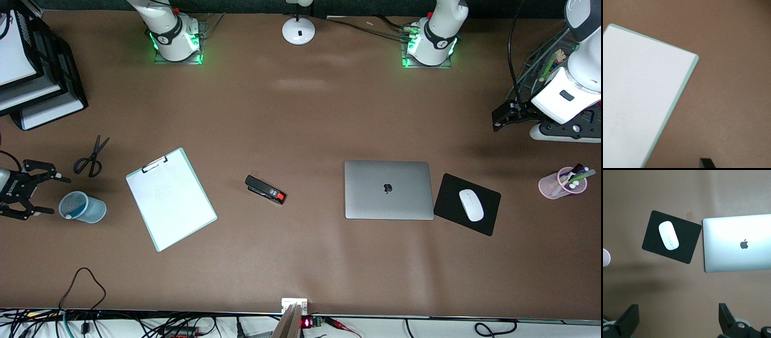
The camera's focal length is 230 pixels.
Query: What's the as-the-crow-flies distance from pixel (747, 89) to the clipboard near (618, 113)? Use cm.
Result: 24 cm
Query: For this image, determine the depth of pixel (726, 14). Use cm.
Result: 47 cm
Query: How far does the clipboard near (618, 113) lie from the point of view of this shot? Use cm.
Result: 43 cm
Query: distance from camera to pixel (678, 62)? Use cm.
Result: 45 cm
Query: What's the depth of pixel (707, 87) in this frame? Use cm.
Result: 43 cm
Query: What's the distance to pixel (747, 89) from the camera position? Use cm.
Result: 42 cm
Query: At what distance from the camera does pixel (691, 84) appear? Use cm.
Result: 43 cm
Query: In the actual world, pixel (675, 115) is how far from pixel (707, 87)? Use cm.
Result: 8 cm
